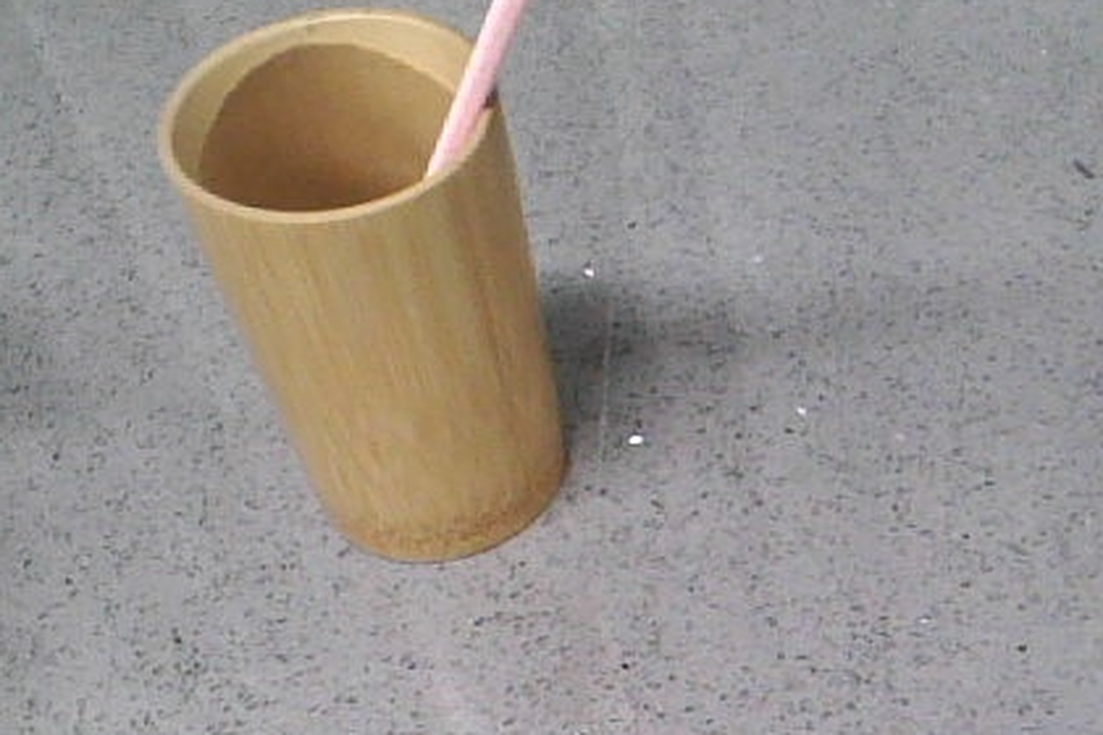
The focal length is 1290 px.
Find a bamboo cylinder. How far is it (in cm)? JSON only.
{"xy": [387, 290], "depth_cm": 29.6}
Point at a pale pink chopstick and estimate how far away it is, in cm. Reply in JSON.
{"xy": [489, 48], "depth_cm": 28.4}
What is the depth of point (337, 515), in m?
0.38
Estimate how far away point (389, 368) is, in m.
0.32
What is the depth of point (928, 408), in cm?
40.7
